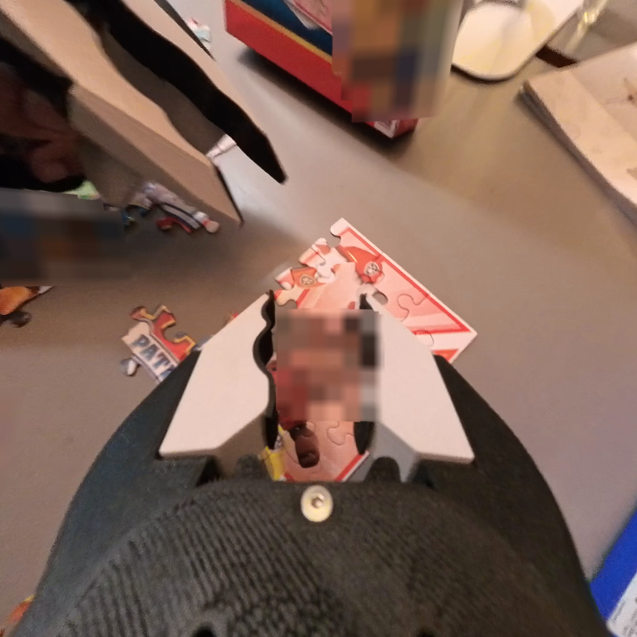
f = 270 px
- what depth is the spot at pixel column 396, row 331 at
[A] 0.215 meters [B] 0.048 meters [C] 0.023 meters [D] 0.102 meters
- D
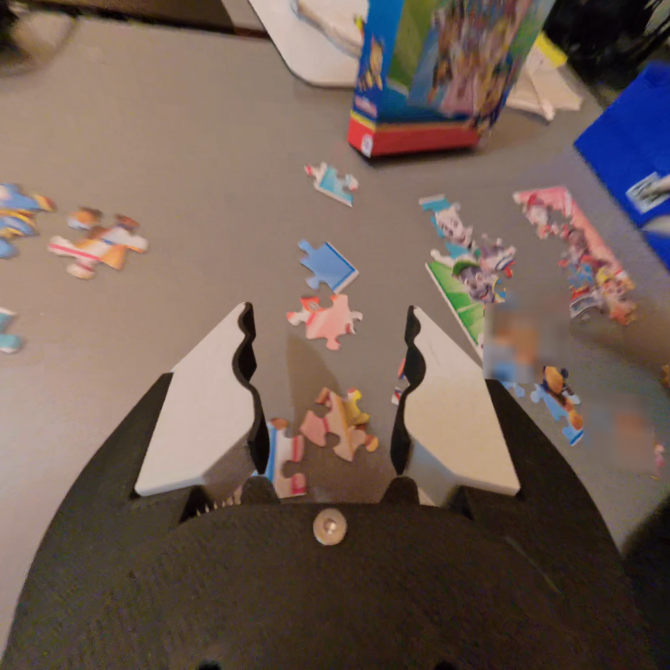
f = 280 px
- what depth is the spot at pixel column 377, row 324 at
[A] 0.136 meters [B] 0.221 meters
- B
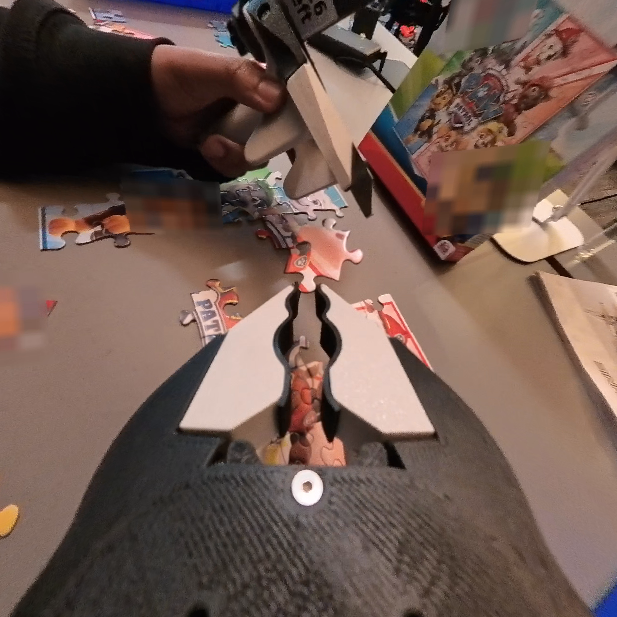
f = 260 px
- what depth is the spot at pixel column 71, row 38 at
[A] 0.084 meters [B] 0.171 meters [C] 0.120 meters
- B
